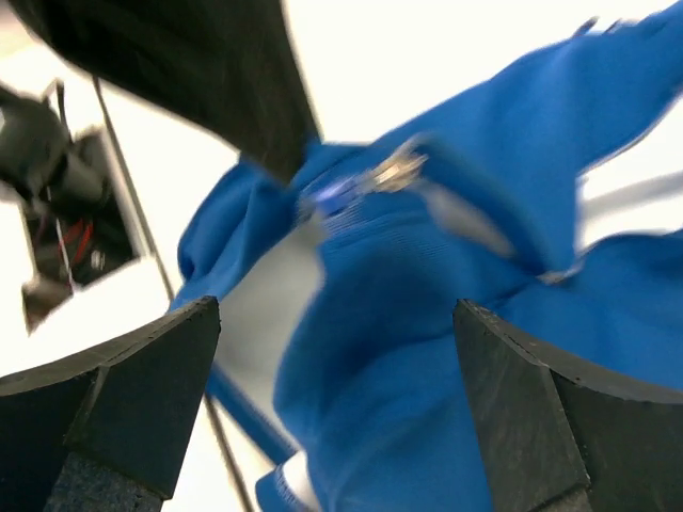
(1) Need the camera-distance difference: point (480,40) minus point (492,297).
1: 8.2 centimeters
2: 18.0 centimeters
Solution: 2
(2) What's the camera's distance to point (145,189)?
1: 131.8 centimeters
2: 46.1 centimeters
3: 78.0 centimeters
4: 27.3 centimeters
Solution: 2
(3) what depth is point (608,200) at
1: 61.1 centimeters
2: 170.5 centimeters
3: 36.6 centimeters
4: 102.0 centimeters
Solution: 3
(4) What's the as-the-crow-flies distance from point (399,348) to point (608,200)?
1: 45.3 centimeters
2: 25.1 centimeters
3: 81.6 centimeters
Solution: 2
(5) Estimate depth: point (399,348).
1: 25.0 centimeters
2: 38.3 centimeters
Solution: 1
